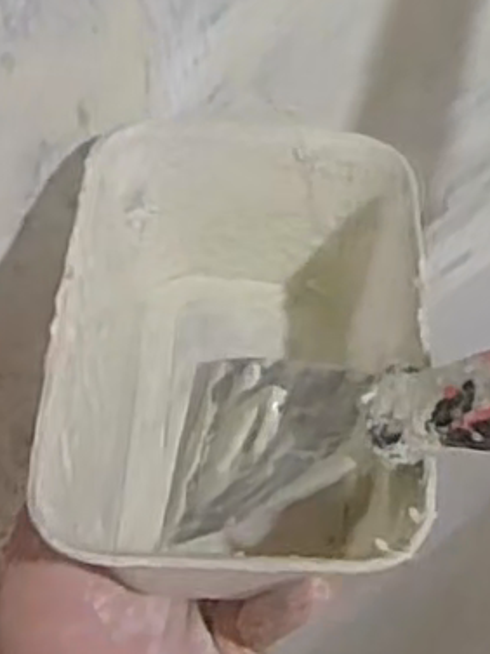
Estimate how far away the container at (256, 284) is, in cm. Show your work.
Opposite edges: (230, 122), (230, 598)
True size ≈ 16.9 cm
Apparent size = 598 − 122 = 476 px
Focal length ≈ 1070 px
Distance from the camera = focal length × true size / apparent size = 1070 × 16.9 / 476 = 38.0 cm
